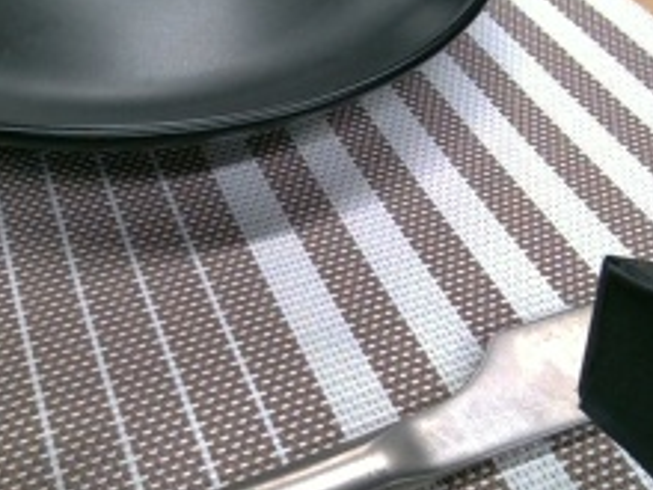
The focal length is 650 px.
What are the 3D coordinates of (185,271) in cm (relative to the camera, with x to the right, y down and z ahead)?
(-3.0, 0.6, 13.5)

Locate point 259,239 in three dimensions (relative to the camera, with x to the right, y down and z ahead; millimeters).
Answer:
(-15, -1, 143)

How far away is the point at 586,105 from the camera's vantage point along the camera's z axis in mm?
186

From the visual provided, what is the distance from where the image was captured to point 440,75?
18.7cm

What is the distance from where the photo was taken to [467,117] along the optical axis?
17.7cm

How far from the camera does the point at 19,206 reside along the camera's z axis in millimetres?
139

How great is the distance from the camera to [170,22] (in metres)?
0.178

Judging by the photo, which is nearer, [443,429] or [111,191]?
[443,429]

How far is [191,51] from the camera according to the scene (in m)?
0.170

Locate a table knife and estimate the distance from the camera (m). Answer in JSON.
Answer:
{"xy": [425, 435], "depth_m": 0.116}

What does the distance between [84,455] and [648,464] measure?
8.6cm

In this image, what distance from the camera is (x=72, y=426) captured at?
112 mm

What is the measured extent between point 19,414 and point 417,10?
13.7 centimetres

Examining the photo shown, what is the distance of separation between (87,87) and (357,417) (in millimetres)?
101

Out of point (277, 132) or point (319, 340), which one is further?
point (277, 132)

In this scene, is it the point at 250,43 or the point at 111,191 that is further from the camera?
the point at 250,43

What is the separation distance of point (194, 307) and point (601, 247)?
0.092 meters

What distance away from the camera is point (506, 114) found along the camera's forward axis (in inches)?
7.08
